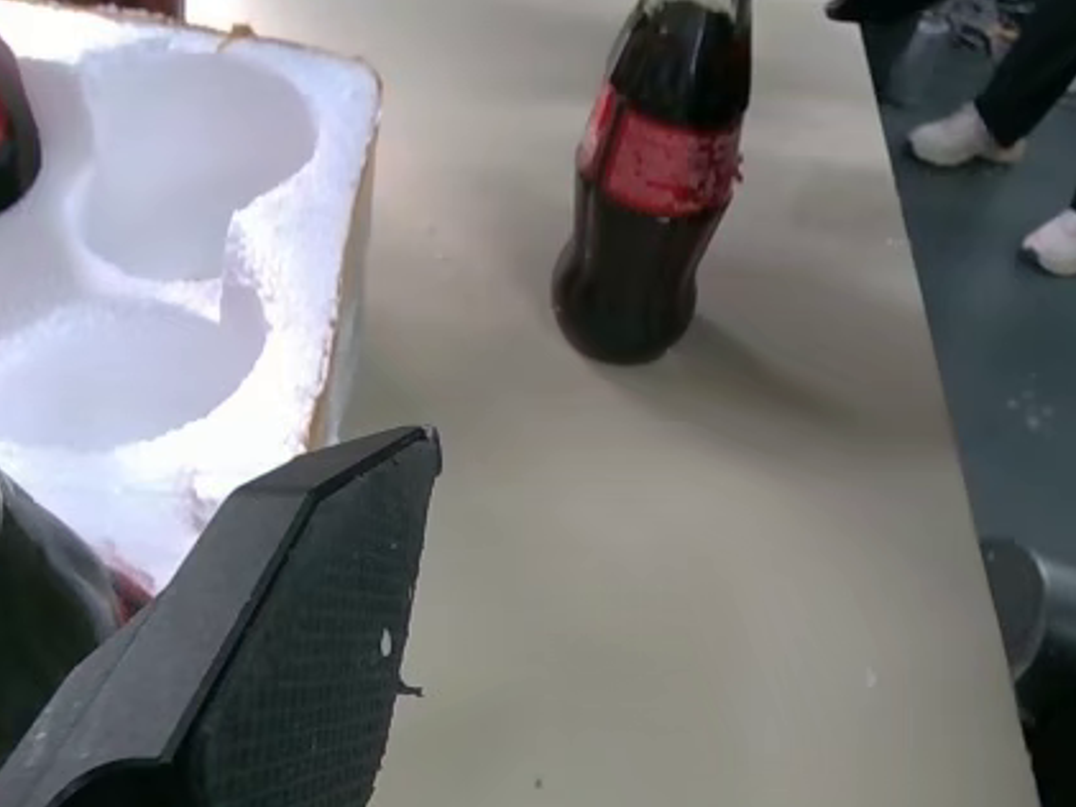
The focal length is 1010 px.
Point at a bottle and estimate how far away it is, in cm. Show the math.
Position in the image: (655, 162)
Endpoints: (604, 89), (739, 134)
Span in pixels = sqrt((739 - 604)**2 + (134 - 89)**2) = 142 px
Actual span ~ 4.5 cm
Depth = focal length * actual span / span in pixels = 1010 * 4.5 / 142 = 32.0 cm
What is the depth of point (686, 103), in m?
0.30
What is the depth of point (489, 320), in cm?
36.8
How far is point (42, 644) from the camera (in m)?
0.13
